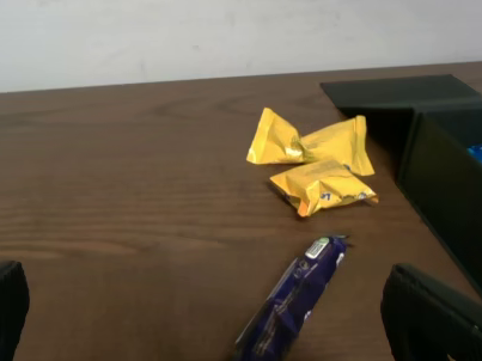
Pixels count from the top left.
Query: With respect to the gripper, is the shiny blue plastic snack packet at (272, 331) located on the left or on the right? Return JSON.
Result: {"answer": "right"}
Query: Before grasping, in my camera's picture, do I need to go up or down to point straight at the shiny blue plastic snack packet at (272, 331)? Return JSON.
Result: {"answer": "down"}
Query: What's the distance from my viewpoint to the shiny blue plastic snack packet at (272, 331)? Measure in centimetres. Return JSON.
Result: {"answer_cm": 23.0}
